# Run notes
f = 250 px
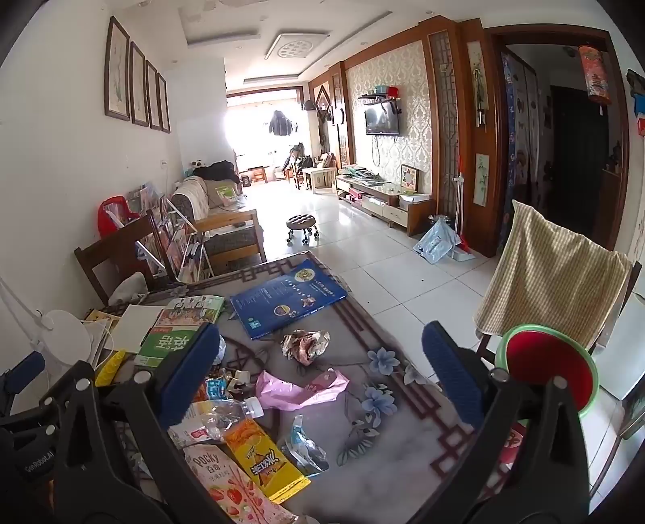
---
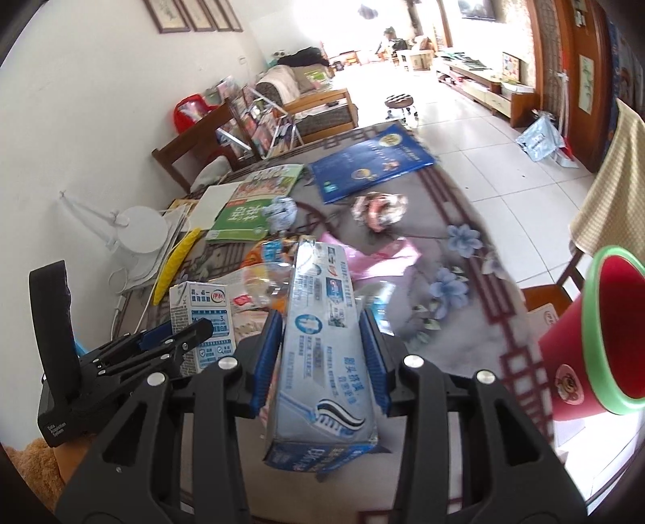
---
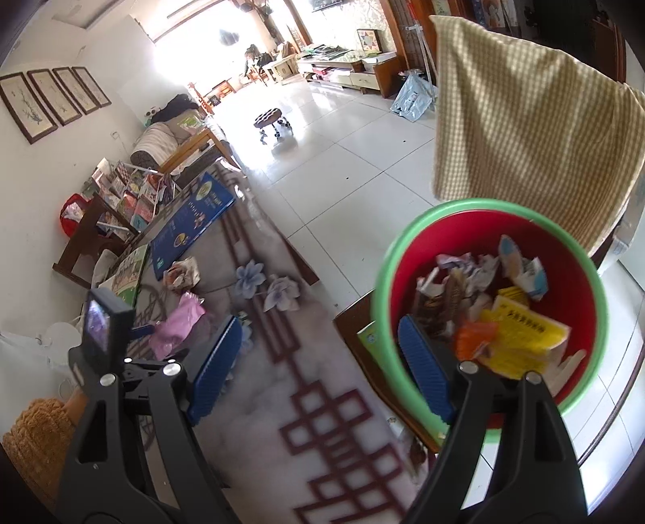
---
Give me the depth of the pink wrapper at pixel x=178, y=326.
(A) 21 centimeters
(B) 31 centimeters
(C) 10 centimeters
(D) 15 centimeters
(B) 31 centimeters

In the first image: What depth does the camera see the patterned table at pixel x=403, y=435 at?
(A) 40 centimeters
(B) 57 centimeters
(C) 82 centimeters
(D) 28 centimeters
(D) 28 centimeters

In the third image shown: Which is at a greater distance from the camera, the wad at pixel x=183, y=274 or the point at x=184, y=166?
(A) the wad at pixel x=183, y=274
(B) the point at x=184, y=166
(B) the point at x=184, y=166

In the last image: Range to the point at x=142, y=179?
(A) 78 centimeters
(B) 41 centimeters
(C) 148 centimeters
(C) 148 centimeters

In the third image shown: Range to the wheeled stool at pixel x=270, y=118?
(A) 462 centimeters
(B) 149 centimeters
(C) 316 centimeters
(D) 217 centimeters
(D) 217 centimeters

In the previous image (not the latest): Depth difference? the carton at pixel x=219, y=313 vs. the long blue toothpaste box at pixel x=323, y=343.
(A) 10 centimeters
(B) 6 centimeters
(A) 10 centimeters

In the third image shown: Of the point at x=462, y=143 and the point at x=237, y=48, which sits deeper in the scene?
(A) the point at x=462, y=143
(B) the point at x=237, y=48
(B) the point at x=237, y=48

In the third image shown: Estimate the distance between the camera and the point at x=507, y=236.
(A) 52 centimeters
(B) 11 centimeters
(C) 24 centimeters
(C) 24 centimeters

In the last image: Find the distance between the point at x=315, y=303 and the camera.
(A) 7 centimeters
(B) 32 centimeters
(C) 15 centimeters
(B) 32 centimeters

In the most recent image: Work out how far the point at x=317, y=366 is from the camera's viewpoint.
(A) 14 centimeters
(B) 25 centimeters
(B) 25 centimeters

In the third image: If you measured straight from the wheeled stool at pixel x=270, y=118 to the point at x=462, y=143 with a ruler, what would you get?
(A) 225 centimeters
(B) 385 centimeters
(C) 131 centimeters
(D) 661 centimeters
(A) 225 centimeters

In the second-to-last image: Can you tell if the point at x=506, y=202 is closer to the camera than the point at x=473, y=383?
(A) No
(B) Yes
(A) No

